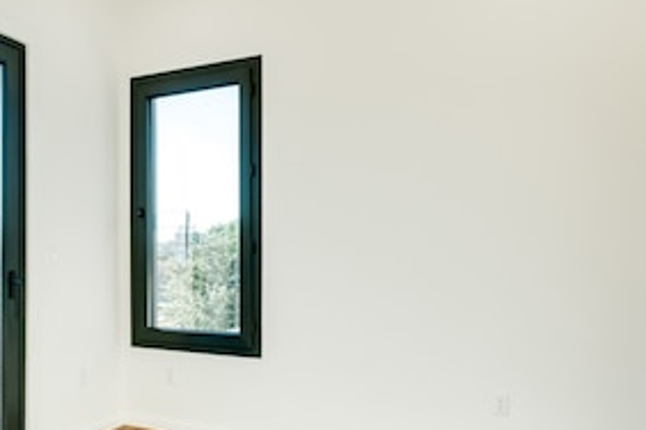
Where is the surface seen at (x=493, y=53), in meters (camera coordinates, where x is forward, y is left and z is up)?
(3.33, -0.80, 0.80)

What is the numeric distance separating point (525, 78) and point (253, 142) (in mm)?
1472

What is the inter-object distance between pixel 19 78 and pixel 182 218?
133 cm

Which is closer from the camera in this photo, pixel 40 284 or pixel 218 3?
pixel 40 284

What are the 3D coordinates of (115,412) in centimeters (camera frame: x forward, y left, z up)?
(369, 145, -138)

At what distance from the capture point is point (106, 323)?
3.69m

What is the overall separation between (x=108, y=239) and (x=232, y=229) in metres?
0.90

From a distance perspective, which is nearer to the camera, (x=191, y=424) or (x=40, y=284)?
(x=40, y=284)

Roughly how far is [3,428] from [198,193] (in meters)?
1.87

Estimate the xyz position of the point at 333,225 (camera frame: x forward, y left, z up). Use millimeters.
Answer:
(3463, -14, -74)

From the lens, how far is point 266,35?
3670 mm

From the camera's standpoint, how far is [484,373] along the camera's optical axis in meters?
3.20

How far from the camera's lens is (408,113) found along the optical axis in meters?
3.40

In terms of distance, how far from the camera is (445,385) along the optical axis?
10.6ft

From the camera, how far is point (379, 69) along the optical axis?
3471 mm

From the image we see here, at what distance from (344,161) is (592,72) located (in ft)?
4.01

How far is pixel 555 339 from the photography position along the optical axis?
124 inches

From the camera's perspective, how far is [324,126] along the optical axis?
3523 mm

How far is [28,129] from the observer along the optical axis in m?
3.05

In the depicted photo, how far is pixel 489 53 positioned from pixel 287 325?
1823mm
